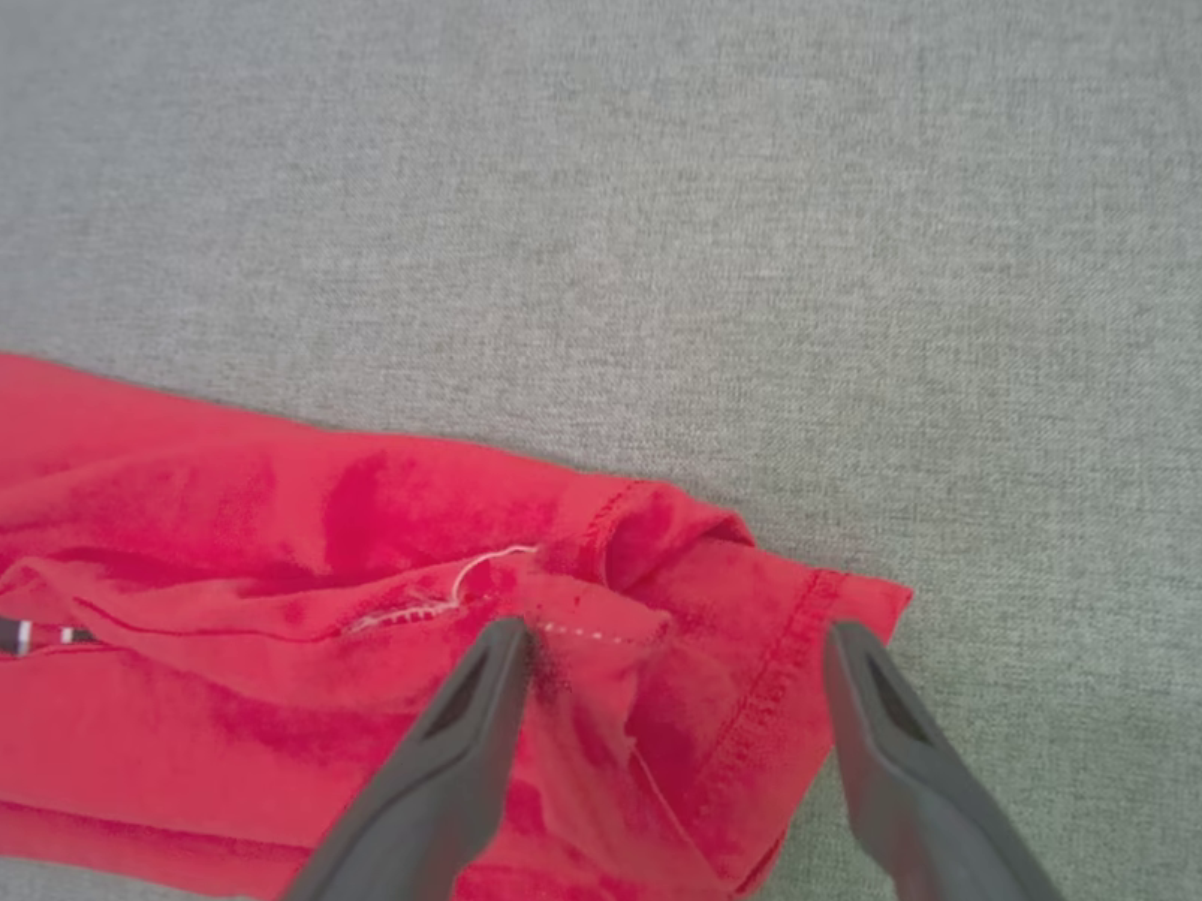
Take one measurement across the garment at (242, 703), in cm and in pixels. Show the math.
Real size ≈ 10.5 cm
Endpoints: (195, 889), (312, 428)
Size in the image = √((312 - 195)² + (889 - 428)²) = 476 px
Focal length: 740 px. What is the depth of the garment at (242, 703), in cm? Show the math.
Depth = focal length × real size / size in the image = 740 × 10.5 / 476 = 16.3 cm
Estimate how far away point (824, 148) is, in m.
0.171
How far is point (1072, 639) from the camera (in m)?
0.141
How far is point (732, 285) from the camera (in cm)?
16.6
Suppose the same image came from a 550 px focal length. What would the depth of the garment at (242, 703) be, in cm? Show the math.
Depth = focal length × real size / size in the image = 550 × 10.5 / 476 = 12.1 cm
